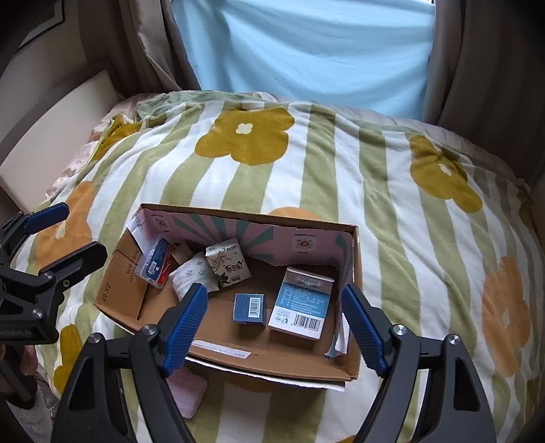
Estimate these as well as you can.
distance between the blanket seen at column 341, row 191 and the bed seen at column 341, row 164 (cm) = 7.4
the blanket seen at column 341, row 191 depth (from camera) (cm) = 36.5
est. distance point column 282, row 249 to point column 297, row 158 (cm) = 22.6
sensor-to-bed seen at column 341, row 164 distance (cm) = 39.8
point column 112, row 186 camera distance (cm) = 41.8
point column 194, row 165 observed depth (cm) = 41.8
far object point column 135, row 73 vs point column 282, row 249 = point column 135, row 73
